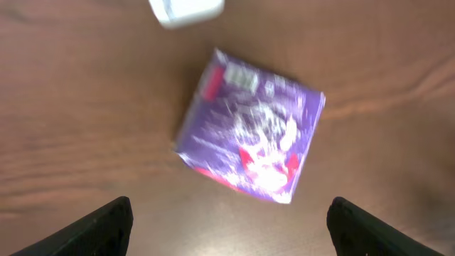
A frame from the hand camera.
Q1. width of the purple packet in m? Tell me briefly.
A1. 0.126 m, roughly.

